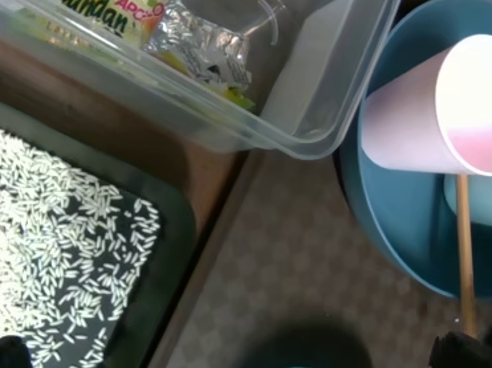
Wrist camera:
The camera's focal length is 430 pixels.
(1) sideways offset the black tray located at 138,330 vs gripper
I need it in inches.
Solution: Best guess: 2.0 in to the left.
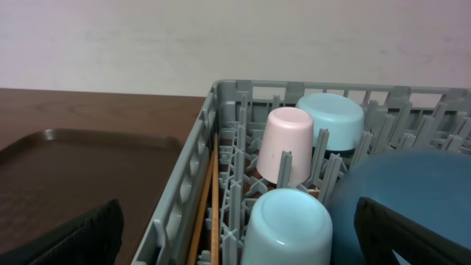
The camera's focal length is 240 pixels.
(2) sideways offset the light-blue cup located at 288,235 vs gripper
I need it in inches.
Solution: Best guess: 1.4 in to the right.
